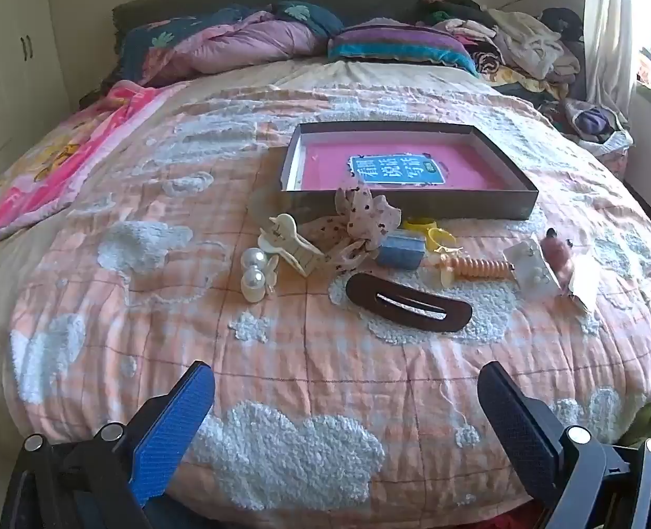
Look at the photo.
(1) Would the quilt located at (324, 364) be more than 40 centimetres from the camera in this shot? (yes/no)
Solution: no
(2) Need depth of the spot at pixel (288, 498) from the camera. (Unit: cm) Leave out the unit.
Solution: 19.1
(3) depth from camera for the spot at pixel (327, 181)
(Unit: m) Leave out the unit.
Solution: 0.410
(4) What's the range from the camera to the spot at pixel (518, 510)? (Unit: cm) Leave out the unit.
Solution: 20.8
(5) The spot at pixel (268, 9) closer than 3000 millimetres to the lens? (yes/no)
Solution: yes
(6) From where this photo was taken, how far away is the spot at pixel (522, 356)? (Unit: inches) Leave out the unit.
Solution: 8.8
